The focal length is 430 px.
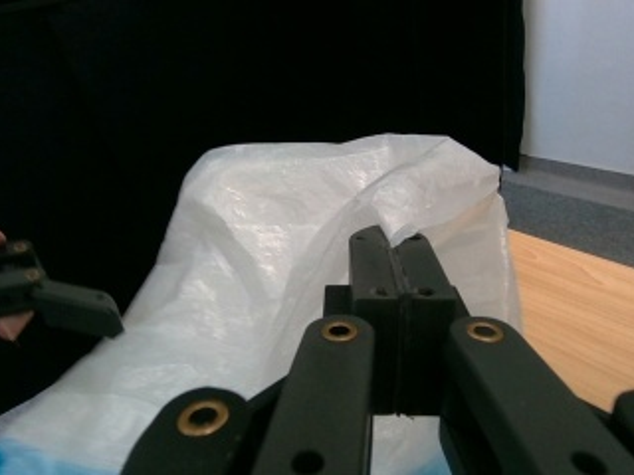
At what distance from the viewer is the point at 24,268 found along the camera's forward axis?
21.6 cm

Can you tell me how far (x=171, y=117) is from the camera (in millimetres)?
1173

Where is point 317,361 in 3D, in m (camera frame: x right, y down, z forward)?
(0.000, 0.018, 0.063)

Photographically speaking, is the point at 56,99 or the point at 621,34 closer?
the point at 56,99

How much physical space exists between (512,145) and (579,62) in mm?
420

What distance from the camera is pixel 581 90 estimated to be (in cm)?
156.1

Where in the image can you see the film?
(276, 258)

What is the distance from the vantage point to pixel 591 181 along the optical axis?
1.69 m

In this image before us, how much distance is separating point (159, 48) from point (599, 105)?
152.4 centimetres

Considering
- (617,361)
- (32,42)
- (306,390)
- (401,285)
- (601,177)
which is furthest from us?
(601,177)

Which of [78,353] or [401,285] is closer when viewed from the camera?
[401,285]

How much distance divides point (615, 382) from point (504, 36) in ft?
3.80

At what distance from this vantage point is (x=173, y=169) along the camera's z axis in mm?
1225

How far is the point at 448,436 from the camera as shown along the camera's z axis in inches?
2.72

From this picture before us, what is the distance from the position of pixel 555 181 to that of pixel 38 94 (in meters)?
1.83

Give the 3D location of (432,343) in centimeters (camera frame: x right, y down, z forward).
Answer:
(2.1, 1.9, 7.7)

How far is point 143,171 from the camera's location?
1180 mm

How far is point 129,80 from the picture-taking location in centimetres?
108.6
